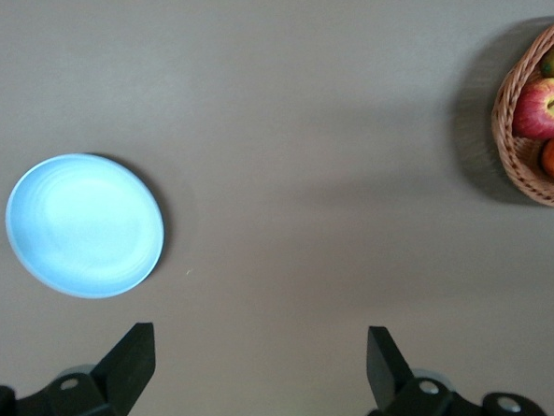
Along the viewing direction, how far away is the blue plate? Reply in plain English. Not visible? Then just say missing. Maybe 50.0 cm.
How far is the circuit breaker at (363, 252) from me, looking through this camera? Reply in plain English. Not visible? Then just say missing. missing
